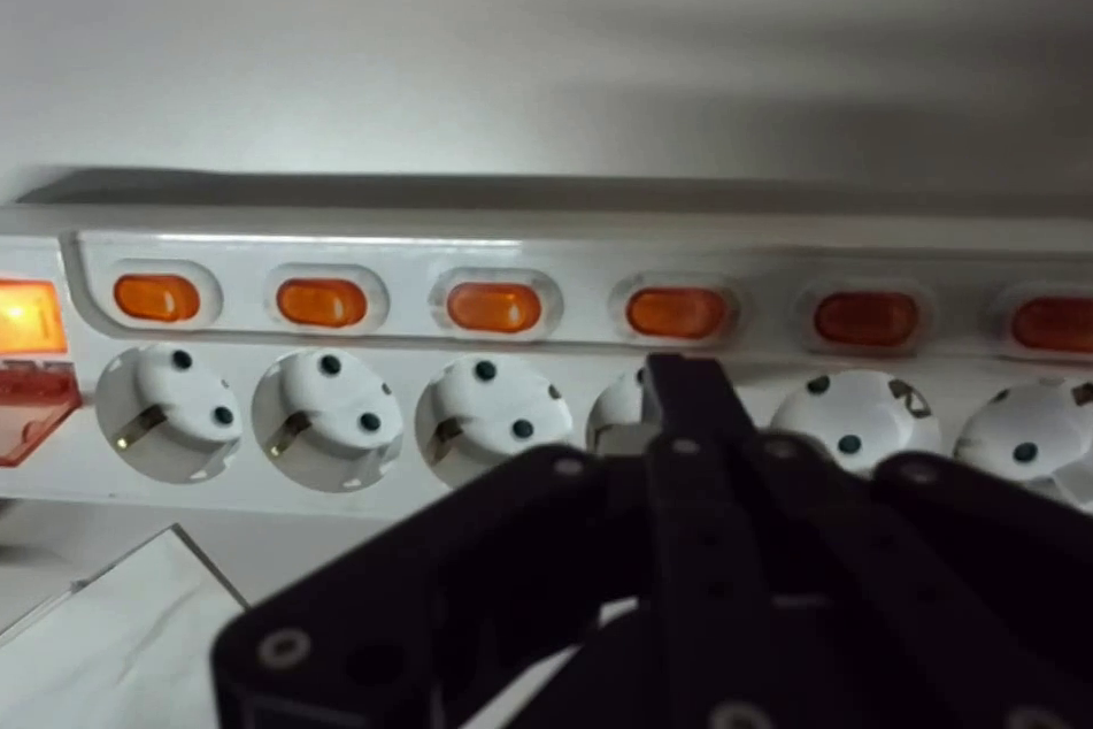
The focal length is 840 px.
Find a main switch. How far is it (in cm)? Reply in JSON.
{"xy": [21, 317], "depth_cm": 21.4}
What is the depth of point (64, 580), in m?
0.290
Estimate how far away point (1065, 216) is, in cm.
21.1
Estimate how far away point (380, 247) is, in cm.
19.8
